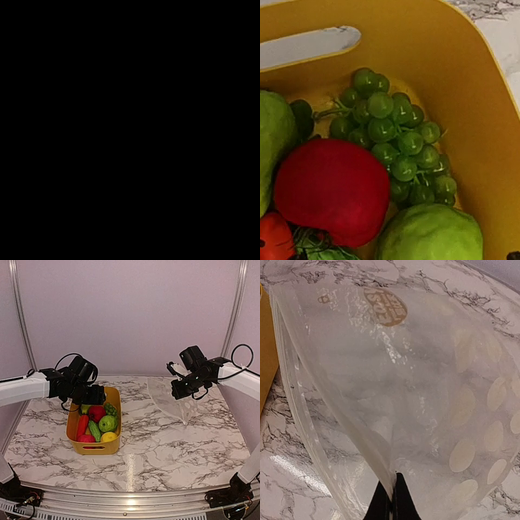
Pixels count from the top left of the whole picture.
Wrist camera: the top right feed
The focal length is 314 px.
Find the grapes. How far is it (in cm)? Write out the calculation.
Location: (388, 131)
Endpoints: (368, 130), (397, 130)
Size in pixels = 397 − 368 = 29 px
True size ≈ 2.1 cm
Depth = focal length × true size ÷ size in pixels = 314 × 2.1 ÷ 29 = 22.7 cm
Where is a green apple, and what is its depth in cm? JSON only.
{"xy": [430, 255], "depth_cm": 17.6}
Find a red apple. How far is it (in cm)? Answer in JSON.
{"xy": [332, 190], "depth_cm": 17.4}
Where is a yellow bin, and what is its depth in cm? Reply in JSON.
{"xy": [509, 121], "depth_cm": 17.1}
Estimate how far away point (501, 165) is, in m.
0.187
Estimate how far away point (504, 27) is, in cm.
32.7
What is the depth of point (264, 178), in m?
0.181
